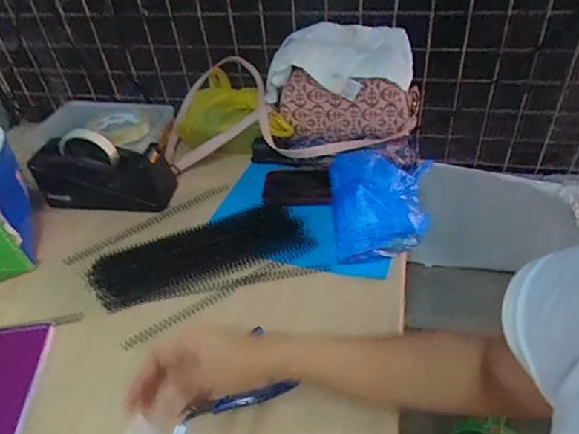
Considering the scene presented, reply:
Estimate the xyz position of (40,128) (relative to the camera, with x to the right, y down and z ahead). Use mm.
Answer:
(-529, -189, 966)

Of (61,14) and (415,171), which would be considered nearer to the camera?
(415,171)

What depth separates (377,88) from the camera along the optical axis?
771mm

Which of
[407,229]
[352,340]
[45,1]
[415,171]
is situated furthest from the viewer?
[45,1]

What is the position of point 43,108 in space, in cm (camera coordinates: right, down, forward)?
(-59.6, -26.3, 110.1)

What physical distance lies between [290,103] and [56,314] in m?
0.50

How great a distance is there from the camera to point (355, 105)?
79.5 centimetres

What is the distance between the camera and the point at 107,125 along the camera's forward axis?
2.918 ft

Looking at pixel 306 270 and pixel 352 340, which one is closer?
pixel 352 340

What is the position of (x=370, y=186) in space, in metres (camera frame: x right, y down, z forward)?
(0.113, -0.043, 0.633)

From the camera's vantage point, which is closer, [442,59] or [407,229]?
[407,229]

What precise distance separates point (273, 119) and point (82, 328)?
46.1 cm

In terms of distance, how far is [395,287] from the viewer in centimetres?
60.6

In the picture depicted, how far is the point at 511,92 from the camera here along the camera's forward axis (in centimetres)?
88.1

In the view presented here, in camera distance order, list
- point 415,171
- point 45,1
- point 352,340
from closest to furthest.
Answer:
1. point 352,340
2. point 415,171
3. point 45,1

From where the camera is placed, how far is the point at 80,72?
100.6 cm

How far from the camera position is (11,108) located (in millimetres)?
1103

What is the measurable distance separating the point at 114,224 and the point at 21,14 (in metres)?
0.54

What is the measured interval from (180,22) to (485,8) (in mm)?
569

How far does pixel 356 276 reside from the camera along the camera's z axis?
0.62 meters

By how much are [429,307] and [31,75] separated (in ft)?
3.59

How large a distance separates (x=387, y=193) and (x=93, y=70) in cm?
72.5

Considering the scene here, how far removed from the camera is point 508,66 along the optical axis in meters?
0.82
